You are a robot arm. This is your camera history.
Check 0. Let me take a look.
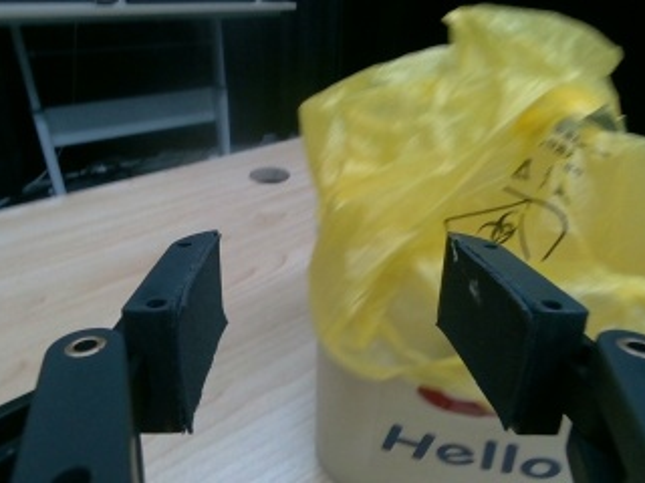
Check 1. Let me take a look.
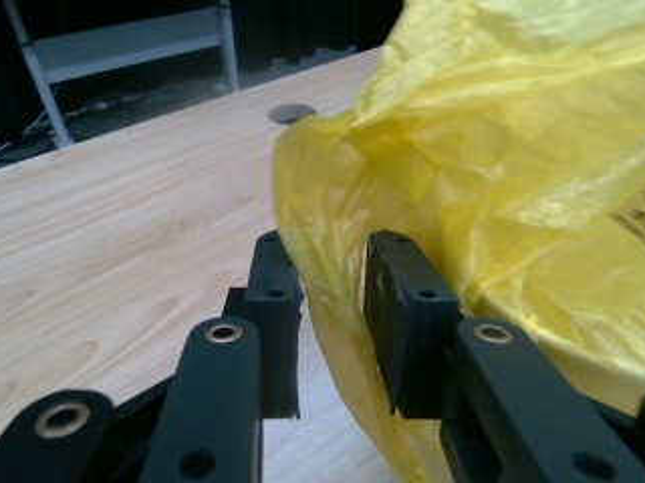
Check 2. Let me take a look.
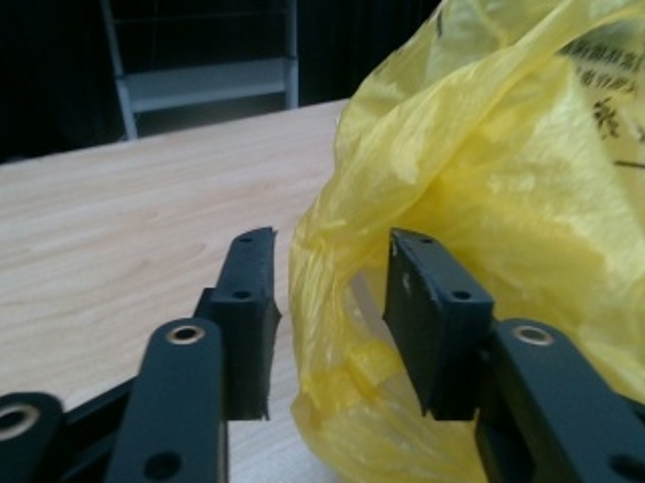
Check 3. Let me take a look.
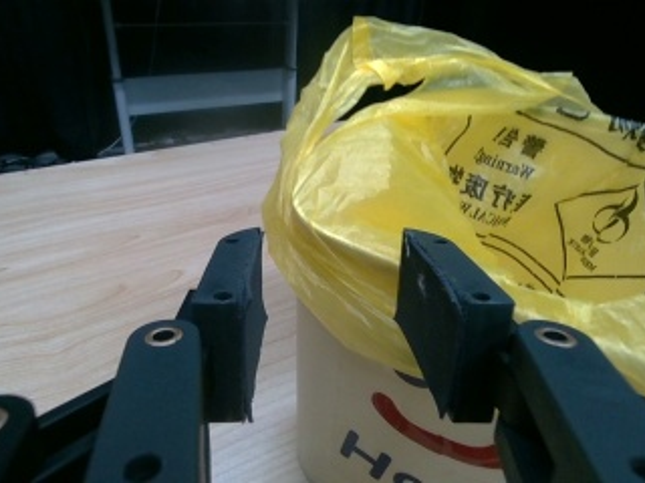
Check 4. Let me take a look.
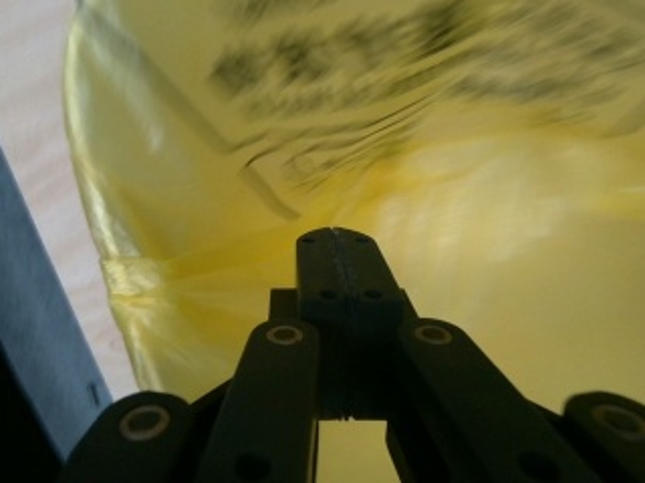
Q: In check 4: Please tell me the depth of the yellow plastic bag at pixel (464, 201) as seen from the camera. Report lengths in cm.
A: roughly 22.0 cm
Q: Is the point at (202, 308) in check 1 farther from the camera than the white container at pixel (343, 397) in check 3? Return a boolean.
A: true
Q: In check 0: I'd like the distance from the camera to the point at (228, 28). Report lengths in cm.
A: roughly 198.7 cm
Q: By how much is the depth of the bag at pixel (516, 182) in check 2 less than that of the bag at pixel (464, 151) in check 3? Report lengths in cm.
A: 11.7 cm
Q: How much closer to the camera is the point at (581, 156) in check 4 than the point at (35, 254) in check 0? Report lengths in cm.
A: 16.2 cm
